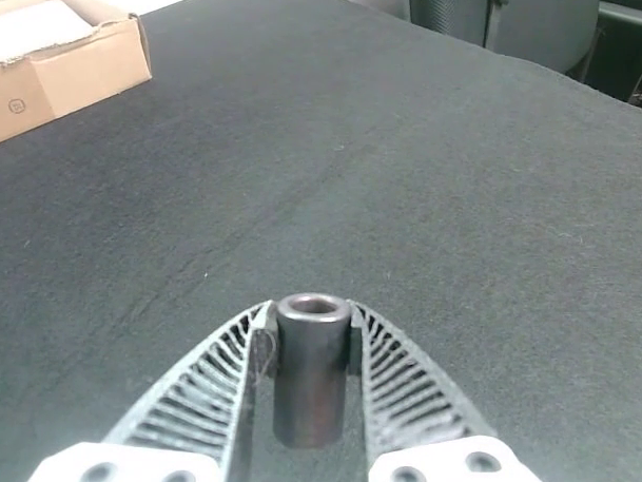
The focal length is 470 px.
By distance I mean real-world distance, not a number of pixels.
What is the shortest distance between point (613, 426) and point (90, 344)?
24.1 cm

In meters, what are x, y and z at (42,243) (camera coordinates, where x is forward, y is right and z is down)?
(0.278, -0.158, 0.001)

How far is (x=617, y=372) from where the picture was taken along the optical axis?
0.22 meters

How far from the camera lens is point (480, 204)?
11.70 inches

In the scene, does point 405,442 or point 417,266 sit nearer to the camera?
point 405,442

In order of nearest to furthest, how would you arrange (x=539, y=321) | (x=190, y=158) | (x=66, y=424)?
(x=66, y=424)
(x=539, y=321)
(x=190, y=158)

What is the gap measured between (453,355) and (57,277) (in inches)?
8.28

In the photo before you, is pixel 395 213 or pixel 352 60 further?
pixel 352 60

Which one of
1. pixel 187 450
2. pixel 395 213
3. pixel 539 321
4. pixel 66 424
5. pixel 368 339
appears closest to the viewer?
pixel 187 450

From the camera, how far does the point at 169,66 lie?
1.365ft

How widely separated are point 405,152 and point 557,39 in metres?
0.65

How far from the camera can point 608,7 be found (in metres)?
0.84

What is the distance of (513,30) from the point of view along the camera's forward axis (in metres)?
0.71

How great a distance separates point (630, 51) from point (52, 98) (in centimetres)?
94.9

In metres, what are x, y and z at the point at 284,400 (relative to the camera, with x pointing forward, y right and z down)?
(0.128, -0.010, 0.043)

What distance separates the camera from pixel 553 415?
206mm

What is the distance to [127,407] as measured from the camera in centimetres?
21.1

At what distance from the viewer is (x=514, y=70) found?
412 mm

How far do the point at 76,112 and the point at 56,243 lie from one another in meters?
0.14

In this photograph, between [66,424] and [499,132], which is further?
[499,132]

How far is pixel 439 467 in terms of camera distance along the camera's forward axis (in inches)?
2.95

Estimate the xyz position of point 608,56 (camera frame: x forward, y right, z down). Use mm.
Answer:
(898, 554, -355)

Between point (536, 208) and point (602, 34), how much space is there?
31.28 inches
